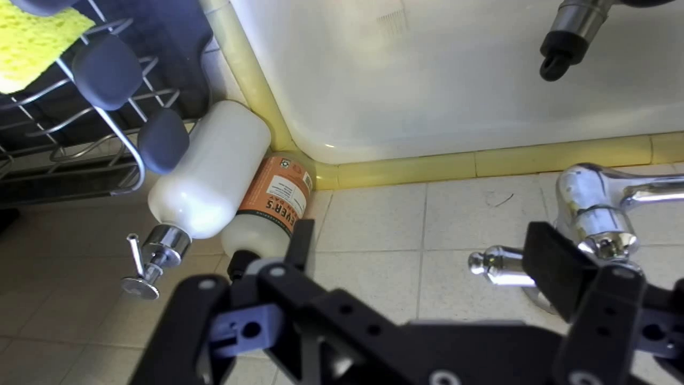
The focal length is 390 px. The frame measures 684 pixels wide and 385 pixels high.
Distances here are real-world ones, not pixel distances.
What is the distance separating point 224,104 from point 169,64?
0.195ft

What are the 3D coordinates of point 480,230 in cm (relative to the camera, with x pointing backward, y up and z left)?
(-35.9, -3.3, -12.4)

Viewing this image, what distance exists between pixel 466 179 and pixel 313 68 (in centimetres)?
21.5

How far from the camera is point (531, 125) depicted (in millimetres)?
385

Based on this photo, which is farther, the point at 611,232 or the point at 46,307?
the point at 46,307

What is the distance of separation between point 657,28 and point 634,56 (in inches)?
1.79

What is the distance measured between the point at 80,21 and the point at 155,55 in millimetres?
97

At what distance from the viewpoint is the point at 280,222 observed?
0.366 meters

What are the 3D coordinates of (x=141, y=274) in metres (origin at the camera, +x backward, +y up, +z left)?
(-0.274, -0.056, 0.142)

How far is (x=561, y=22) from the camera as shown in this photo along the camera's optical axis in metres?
0.332

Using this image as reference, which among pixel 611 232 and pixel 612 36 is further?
pixel 612 36

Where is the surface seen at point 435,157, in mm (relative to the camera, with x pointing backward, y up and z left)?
(-421, 39, -98)

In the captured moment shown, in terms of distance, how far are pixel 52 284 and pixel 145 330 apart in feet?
0.607

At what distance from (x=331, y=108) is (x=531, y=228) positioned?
1.117 feet

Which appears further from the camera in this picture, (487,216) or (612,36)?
(612,36)

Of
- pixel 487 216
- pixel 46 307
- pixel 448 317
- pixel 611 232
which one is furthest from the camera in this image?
pixel 46 307

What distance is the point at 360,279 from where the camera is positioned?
0.356 meters

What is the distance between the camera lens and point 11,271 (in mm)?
520

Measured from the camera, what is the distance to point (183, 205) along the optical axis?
317 mm

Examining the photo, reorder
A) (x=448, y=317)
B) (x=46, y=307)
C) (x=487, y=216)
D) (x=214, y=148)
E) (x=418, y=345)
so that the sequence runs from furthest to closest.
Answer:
1. (x=46, y=307)
2. (x=487, y=216)
3. (x=214, y=148)
4. (x=448, y=317)
5. (x=418, y=345)

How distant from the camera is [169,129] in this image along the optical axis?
29.7cm

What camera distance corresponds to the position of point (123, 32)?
1.049ft

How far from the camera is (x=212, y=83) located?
38.6cm
